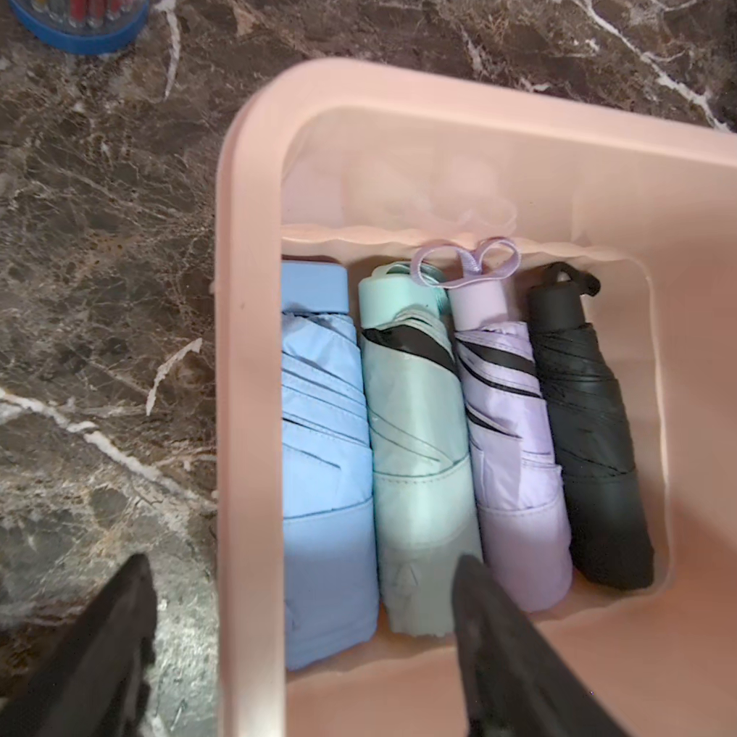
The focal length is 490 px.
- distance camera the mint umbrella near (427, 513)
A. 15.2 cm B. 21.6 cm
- B
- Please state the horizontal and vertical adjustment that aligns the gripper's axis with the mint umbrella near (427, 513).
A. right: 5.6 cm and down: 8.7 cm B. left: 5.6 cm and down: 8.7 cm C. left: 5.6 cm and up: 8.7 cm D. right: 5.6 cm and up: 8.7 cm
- A
